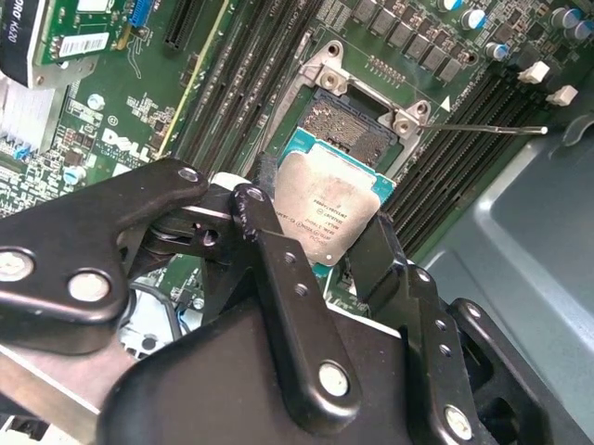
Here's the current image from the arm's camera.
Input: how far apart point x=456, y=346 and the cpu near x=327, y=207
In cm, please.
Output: ~6.9 cm
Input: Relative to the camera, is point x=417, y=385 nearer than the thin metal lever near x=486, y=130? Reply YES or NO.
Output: YES
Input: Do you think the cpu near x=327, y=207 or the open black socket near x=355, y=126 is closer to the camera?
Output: the cpu
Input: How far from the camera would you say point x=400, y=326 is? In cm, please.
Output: I'd say 9.8 cm.
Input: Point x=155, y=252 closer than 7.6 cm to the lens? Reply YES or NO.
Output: NO
